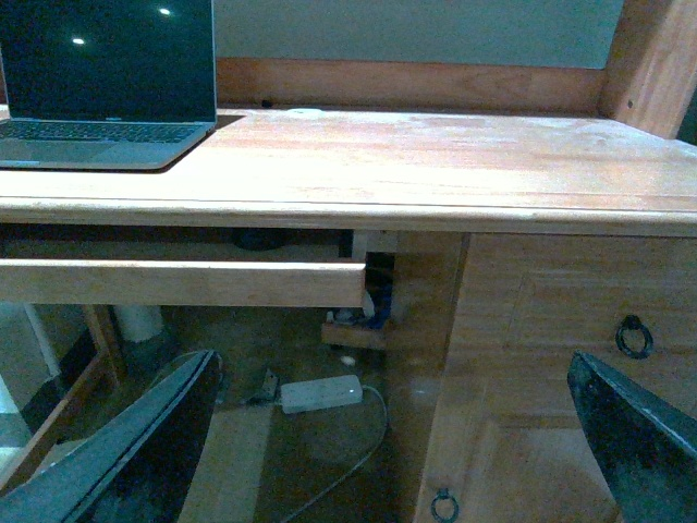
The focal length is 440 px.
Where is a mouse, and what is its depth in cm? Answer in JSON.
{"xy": [263, 239], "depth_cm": 39.4}
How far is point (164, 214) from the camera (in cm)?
38.8
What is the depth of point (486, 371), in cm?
50.1
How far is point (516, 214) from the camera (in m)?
0.386
